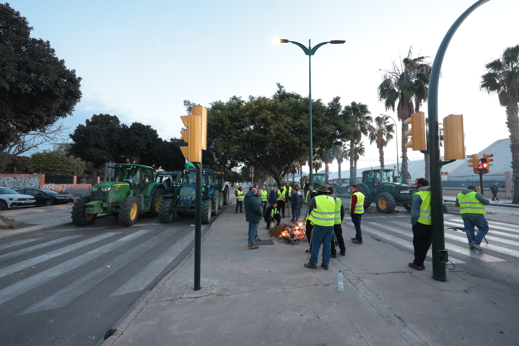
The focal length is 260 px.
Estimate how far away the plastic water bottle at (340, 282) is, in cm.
400.4
